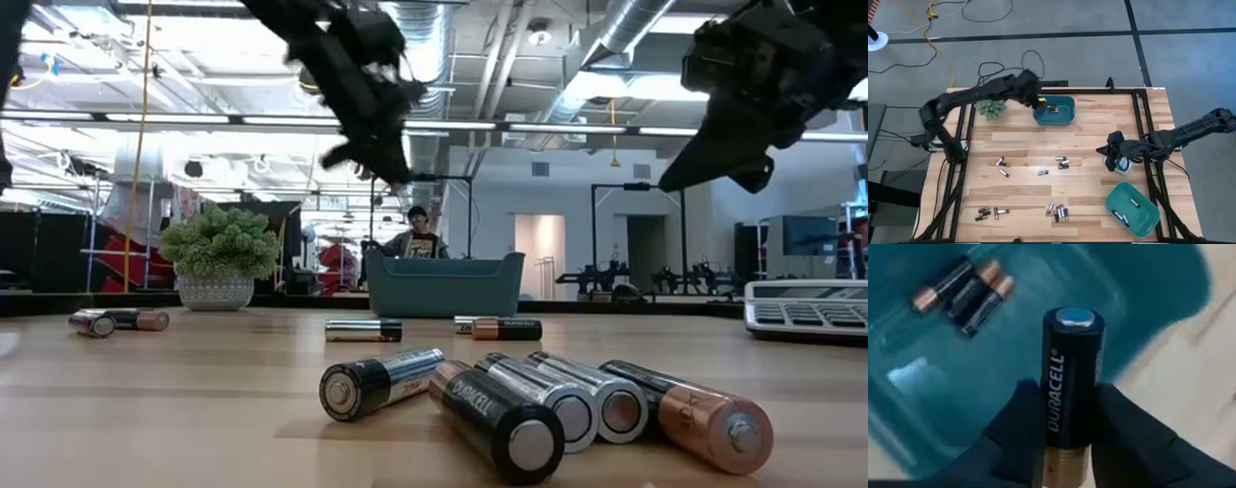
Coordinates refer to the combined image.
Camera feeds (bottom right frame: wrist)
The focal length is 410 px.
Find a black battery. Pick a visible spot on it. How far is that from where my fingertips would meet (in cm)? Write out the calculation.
Where the fingertips would meet: at (1069, 407), depth: about 11.0 cm
Black battery: at (1066, 374), depth: about 9.1 cm
Forward = object depth - fingertip depth = 9.1 - 11.0 = -1.9 cm
Right of the fingertips: about -0.2 cm
Down from the fingertips: about -1.1 cm
Total distance = sqrt(forward^2 + right^2 + down^2) = sqrt((-1.9)^2 + (-0.2)^2 + (-1.1)^2) = 2.2 cm
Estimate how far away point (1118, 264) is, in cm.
29.6
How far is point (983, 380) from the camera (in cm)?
26.5
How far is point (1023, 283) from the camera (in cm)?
28.4
